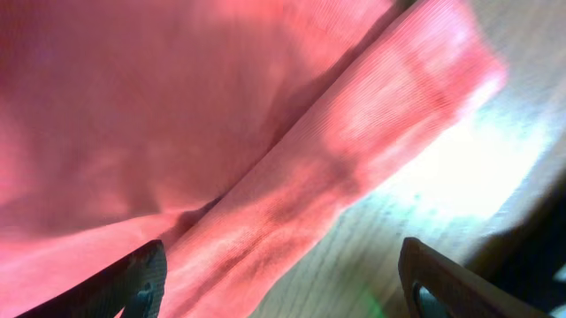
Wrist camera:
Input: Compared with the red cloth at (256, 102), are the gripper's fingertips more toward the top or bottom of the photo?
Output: bottom
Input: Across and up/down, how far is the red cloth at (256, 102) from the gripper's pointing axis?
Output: left: 9 millimetres, then up: 46 millimetres
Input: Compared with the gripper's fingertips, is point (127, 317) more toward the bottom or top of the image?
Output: bottom
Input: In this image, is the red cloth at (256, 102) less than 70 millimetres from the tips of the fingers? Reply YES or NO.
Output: YES
